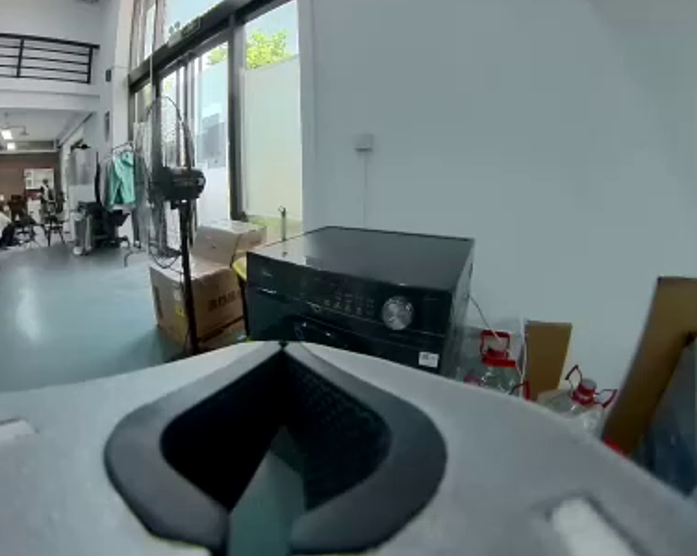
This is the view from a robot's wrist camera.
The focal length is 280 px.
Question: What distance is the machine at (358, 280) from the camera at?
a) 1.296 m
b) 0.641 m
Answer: b

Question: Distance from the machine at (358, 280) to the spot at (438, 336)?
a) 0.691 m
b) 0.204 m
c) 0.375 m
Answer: b

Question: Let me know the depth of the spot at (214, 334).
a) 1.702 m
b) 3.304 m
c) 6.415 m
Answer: a

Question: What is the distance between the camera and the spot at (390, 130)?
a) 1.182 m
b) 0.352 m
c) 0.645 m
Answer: a

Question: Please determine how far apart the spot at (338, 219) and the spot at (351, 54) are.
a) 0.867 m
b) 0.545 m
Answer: a

